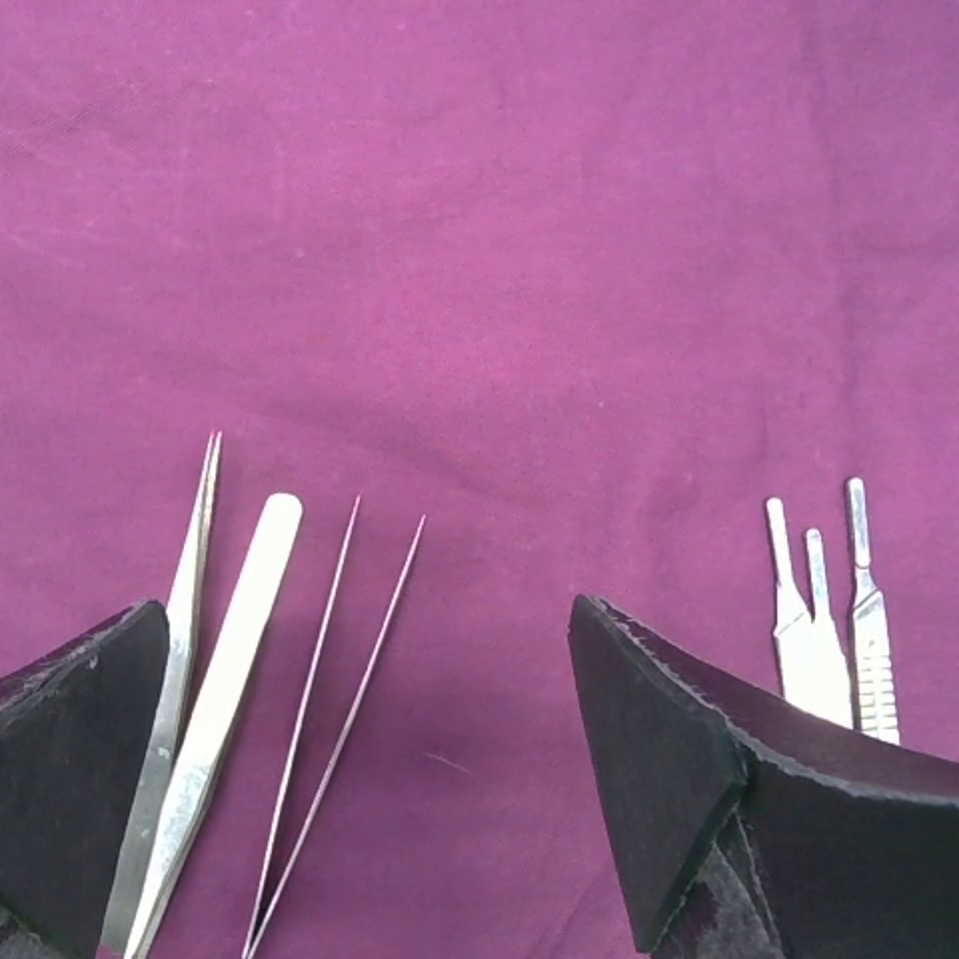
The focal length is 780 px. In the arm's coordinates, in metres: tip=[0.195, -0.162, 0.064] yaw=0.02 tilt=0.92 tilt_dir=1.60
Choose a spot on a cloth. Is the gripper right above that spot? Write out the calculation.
Cloth: pixel (562, 278)
Going straight down, the gripper lands at: (380, 598)
Gap right in the image ≈ 0.047 m
Gap up in the image ≈ 0.082 m
Image right, in the arm's axes = (cos(yaw), sin(yaw)) = (cos(0.02), sin(0.02)) = (1.000, 0.020)
Image up, in the arm's axes = (-sin(yaw), cos(yaw)) = (-0.020, 1.000)
Move = gap right × image right + gap up × image up = 0.047 × (1.000, 0.020) + 0.082 × (-0.020, 1.000) = (0.045, 0.083) m
Goal = tip + move = (0.195, -0.162) + (0.045, 0.083) = (0.240, -0.079) m
Distance to move = √(0.045² + 0.083²) = 0.094 m
Lined up (within 0.02 m)? 0.094 ≥ 0.02, so no
